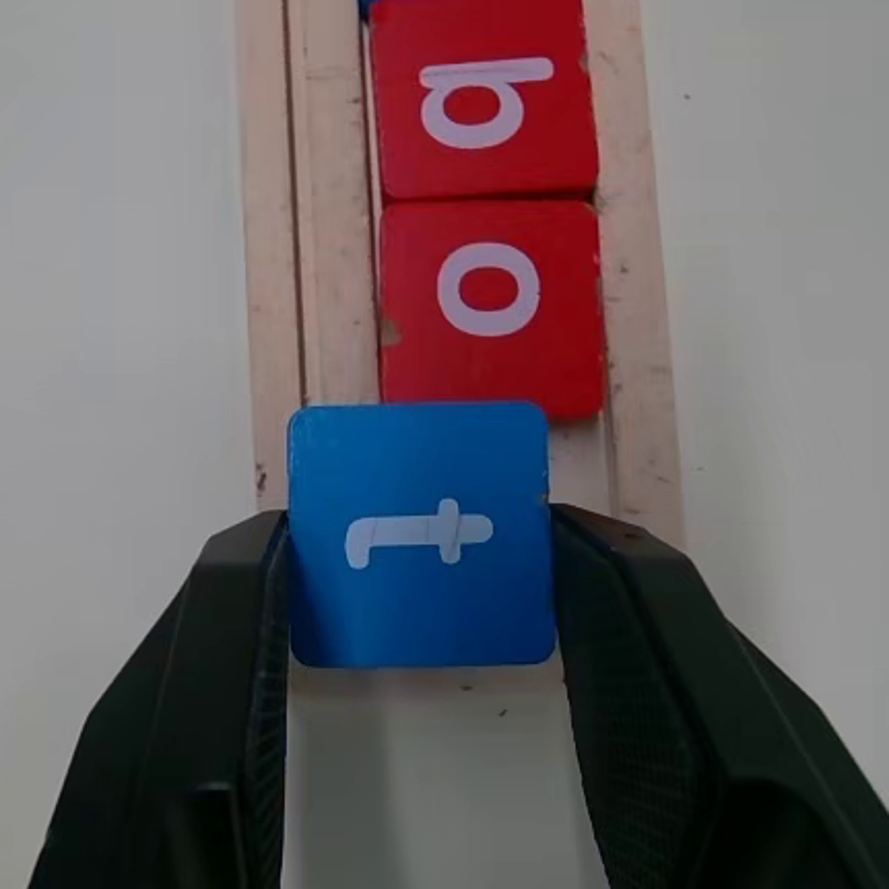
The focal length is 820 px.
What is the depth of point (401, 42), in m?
0.111
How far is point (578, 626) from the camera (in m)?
0.085
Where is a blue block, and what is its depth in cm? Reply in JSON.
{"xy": [419, 516], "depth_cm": 9.4}
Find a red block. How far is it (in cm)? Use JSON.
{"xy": [479, 69], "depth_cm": 11.1}
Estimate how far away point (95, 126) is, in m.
0.138
